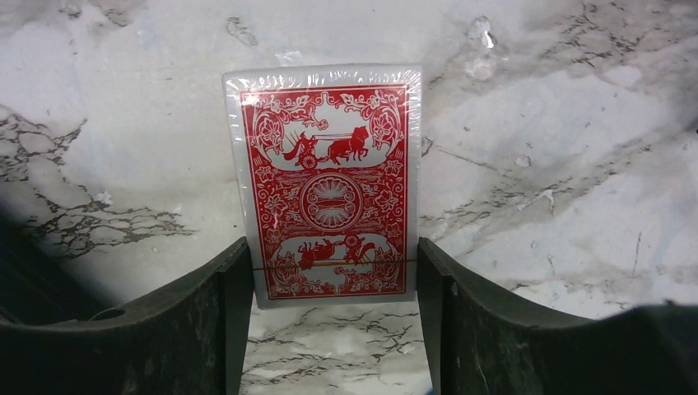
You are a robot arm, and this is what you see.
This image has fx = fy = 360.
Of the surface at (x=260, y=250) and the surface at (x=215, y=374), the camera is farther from the surface at (x=260, y=250).
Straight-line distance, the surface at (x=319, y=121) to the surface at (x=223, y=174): 50 mm.
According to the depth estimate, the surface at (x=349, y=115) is 119 mm from the camera.
